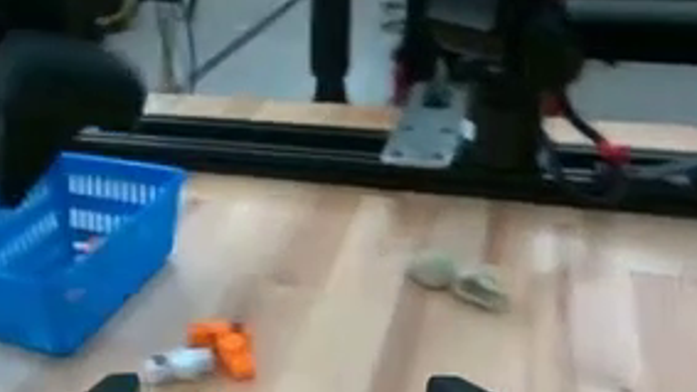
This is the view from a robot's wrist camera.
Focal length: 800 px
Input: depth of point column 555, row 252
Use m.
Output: I'd say 0.535 m.
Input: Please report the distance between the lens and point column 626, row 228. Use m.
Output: 0.567 m from the camera.
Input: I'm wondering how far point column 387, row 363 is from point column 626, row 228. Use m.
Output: About 0.227 m, straight-line.
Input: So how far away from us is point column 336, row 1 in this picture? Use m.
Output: I'd say 2.775 m.
